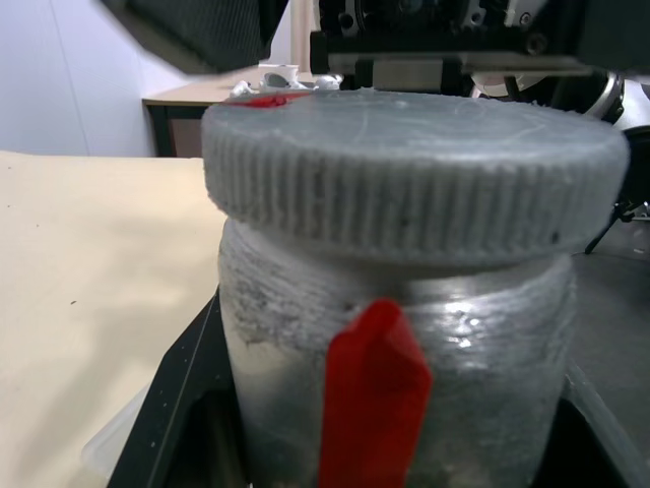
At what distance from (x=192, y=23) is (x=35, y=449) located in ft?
0.71

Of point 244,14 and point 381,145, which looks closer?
point 381,145

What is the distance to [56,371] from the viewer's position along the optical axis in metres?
0.24

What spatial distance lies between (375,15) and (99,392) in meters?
0.24

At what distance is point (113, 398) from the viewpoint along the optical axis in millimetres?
226

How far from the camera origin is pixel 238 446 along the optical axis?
2.45 inches

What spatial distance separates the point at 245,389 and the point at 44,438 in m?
0.21

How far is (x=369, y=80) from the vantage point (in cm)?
12.6

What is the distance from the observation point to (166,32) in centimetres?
9.1

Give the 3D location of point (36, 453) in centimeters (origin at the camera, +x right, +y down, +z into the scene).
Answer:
(-14.2, 10.3, 19.4)

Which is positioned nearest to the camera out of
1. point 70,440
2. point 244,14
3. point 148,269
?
point 244,14

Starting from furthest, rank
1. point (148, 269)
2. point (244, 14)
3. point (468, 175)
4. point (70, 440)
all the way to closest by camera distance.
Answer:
point (148, 269), point (70, 440), point (244, 14), point (468, 175)

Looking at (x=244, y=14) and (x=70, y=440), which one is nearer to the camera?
(x=244, y=14)

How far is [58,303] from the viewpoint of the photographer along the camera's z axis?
30.2 cm

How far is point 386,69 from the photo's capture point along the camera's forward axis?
0.12 metres

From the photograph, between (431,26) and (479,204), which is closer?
(479,204)

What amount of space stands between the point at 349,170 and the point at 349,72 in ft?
0.29

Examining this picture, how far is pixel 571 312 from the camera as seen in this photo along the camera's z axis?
6.2 cm

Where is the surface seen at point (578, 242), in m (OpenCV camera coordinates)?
(0.036, 0.000, 0.056)

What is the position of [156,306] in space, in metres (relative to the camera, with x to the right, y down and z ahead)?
(-0.126, 0.046, 0.298)

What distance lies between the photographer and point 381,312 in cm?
5.5

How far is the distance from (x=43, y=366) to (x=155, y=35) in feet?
0.80

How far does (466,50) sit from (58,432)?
0.25 meters
